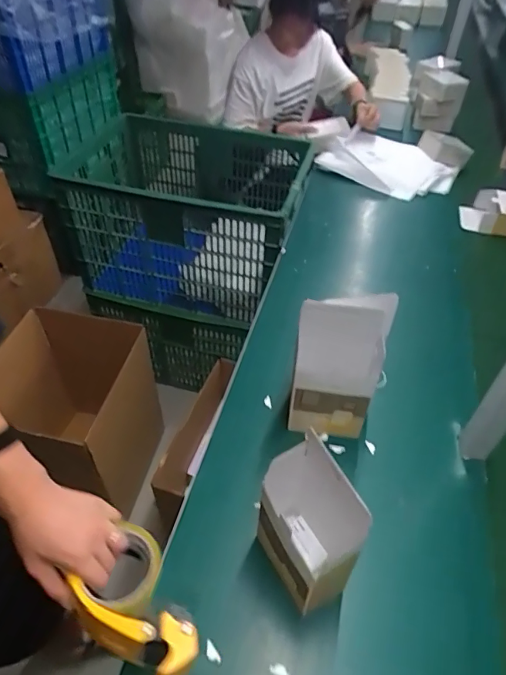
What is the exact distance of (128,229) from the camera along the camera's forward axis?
1237mm

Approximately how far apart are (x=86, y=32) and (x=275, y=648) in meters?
1.967

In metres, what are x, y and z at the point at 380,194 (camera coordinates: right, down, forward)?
(0.363, -0.407, 1.313)

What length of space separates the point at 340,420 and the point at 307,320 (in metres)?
0.181

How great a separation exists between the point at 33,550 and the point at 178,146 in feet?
4.212

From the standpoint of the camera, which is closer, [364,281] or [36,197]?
[364,281]

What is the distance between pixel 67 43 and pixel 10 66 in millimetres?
266

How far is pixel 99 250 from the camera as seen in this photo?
4.330 feet

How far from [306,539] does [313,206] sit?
91.7 centimetres

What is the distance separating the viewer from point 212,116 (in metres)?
2.635

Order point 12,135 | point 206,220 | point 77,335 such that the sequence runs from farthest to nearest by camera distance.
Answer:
point 12,135
point 77,335
point 206,220

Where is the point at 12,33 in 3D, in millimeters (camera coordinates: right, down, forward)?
(-721, -912, 1384)

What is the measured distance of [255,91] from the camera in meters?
1.407

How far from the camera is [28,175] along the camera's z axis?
66.56 inches

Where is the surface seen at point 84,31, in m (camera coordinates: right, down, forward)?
(-0.611, -1.112, 1.676)

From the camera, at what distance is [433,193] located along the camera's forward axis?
1331 mm

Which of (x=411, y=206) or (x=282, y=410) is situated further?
(x=411, y=206)

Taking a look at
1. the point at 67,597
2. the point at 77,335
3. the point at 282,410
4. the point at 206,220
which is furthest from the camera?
the point at 77,335

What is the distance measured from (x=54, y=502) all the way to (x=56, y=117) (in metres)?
1.603

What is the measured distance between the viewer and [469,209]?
4.061 ft

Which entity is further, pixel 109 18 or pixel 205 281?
pixel 109 18

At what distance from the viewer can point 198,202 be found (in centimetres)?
113.5

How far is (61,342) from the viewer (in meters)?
1.329
